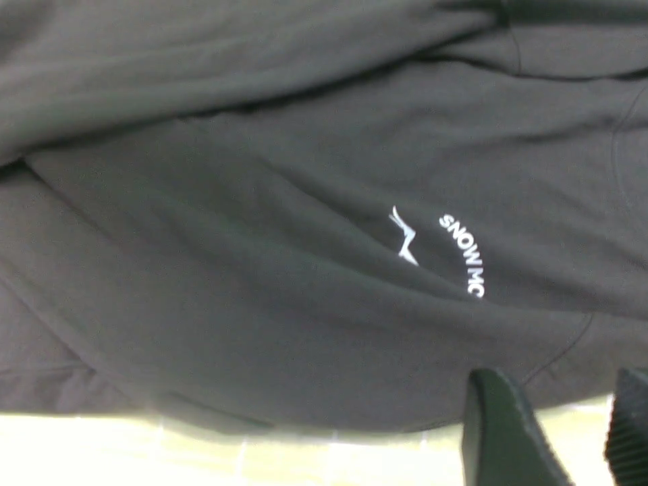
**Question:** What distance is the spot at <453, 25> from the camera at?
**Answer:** roughly 42.1 centimeters

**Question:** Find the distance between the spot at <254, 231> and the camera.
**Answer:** roughly 37.7 centimeters

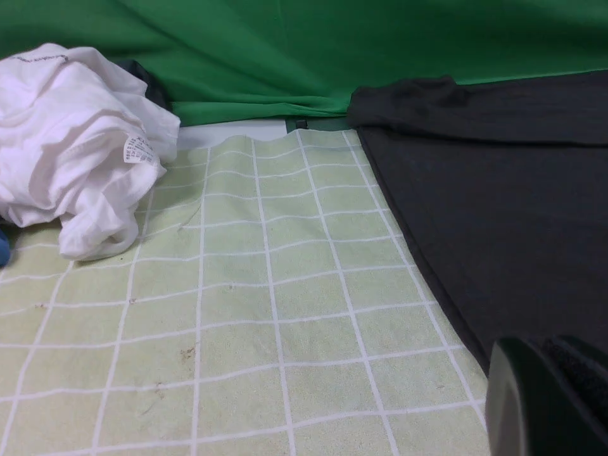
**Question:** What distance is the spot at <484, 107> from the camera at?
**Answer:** roughly 60.7 centimeters

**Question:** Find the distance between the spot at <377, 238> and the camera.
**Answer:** roughly 42.2 centimeters

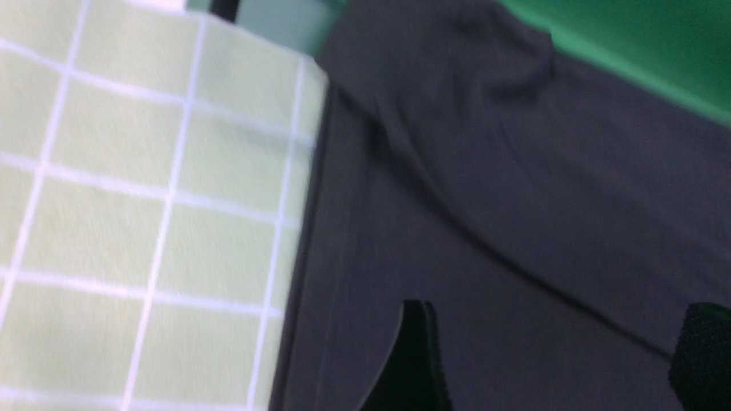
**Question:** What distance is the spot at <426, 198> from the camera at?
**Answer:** roughly 25.8 centimeters

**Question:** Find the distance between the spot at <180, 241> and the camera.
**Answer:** roughly 20.4 centimeters

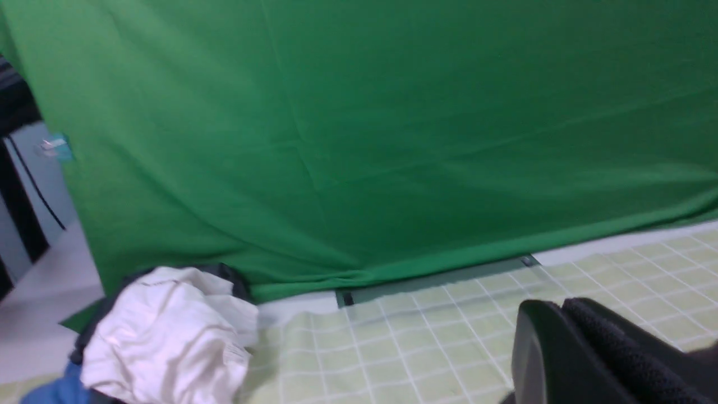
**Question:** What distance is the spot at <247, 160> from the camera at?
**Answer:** roughly 67.4 centimeters

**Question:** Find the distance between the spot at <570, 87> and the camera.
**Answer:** roughly 71.3 centimeters

